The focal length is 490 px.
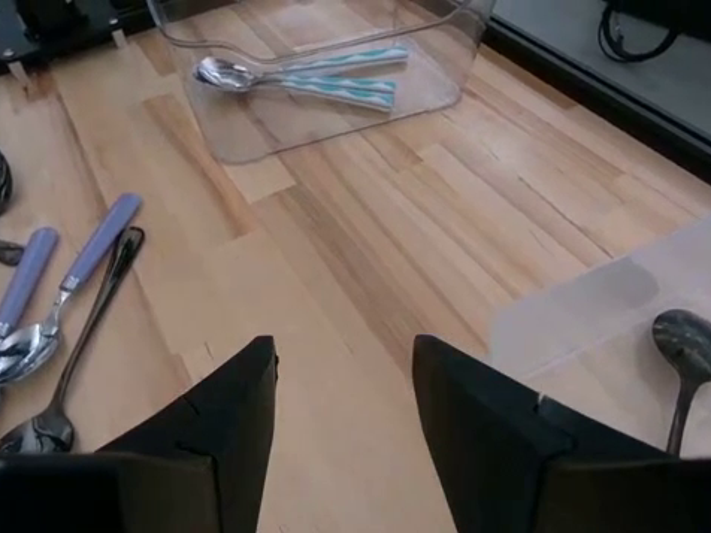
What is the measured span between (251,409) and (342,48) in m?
0.463

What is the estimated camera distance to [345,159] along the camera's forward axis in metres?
0.394

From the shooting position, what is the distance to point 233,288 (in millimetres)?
313

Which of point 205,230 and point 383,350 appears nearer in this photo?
point 383,350

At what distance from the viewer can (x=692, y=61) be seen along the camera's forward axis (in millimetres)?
1979

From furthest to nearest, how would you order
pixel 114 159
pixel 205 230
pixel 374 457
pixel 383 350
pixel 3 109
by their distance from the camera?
1. pixel 3 109
2. pixel 114 159
3. pixel 205 230
4. pixel 383 350
5. pixel 374 457

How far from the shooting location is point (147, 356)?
282 millimetres

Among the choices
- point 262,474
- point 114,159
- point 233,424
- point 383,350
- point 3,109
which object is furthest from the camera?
point 3,109

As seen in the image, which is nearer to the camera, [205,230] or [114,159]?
[205,230]

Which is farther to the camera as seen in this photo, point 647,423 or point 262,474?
point 647,423

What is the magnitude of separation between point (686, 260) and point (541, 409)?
310 mm

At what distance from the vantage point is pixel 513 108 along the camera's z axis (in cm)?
43.7

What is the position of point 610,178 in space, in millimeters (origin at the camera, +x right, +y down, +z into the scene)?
(191, -67, 386)

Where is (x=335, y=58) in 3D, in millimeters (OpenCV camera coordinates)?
(-20, -197, 460)

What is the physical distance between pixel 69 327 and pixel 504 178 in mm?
328

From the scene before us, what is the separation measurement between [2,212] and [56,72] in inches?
8.00

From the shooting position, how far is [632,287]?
1.033 ft

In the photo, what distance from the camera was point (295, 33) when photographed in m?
0.513

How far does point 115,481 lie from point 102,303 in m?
0.307

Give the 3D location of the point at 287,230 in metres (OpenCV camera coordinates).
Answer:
(-0.050, -0.026, 0.345)

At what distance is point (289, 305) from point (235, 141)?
0.564 ft

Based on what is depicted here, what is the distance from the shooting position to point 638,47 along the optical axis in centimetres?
201.0

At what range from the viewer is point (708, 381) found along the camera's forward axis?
10.76 inches
